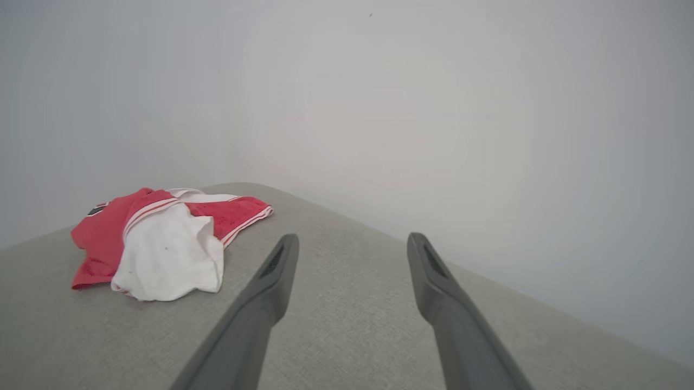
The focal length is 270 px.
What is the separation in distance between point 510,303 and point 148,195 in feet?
1.552

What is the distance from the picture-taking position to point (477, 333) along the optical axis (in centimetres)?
6.4

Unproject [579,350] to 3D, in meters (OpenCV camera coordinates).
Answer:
(0.241, 0.159, 0.261)

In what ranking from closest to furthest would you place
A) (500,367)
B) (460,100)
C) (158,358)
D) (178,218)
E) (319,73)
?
(500,367)
(158,358)
(178,218)
(460,100)
(319,73)

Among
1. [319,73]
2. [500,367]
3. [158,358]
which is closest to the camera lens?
[500,367]

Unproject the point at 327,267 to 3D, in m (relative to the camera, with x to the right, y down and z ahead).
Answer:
(-0.022, 0.092, 0.338)

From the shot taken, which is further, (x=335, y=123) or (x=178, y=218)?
(x=335, y=123)

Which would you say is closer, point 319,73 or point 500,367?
point 500,367

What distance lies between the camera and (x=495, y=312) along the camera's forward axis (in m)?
0.299

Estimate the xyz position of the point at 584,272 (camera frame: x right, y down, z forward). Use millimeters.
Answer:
(363, 117, 392)

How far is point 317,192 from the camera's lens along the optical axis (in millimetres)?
667

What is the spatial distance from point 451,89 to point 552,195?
222 mm

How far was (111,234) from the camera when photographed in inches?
12.17

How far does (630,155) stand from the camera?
1.077 ft

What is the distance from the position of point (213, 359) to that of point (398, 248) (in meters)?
0.356

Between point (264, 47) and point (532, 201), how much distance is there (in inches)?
24.96

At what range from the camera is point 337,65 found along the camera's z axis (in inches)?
20.65

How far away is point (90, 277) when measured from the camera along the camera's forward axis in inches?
11.43

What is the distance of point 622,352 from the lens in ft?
0.866

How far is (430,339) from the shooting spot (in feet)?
0.845

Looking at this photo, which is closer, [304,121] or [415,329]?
[415,329]

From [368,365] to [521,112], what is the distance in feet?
1.277

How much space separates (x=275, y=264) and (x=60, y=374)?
277mm
